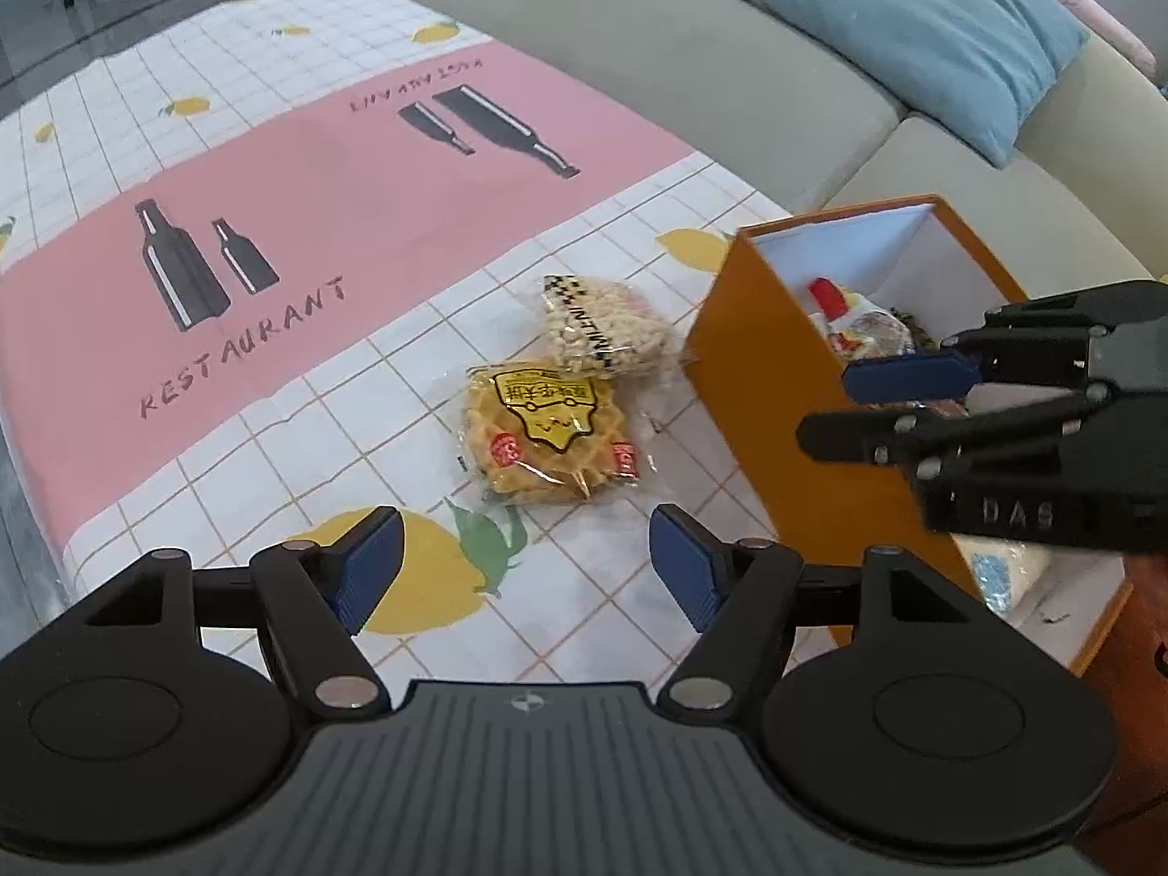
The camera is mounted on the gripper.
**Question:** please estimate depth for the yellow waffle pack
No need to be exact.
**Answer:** about 31cm

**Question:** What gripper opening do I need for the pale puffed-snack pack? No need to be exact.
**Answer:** about 8cm

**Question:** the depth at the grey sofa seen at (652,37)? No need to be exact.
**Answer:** about 66cm

